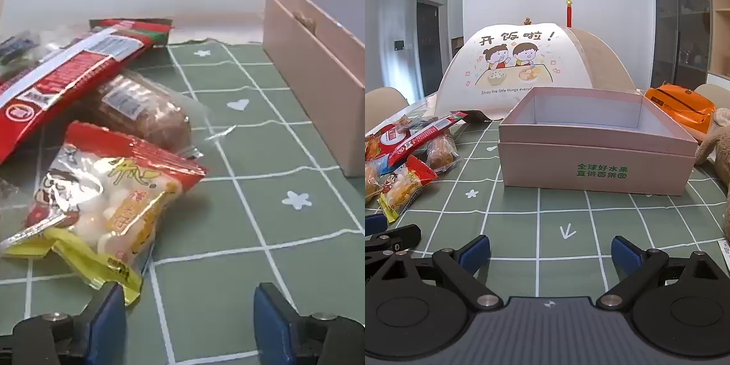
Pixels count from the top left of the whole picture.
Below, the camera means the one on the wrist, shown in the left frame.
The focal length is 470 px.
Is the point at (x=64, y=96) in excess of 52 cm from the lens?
No
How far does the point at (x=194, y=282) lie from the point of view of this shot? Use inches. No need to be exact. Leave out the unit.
7
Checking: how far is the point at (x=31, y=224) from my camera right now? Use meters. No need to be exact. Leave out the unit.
0.18
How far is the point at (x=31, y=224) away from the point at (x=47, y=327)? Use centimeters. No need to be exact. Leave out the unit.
9
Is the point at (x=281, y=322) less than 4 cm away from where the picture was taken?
No
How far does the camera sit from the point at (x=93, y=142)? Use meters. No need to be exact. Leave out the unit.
0.22
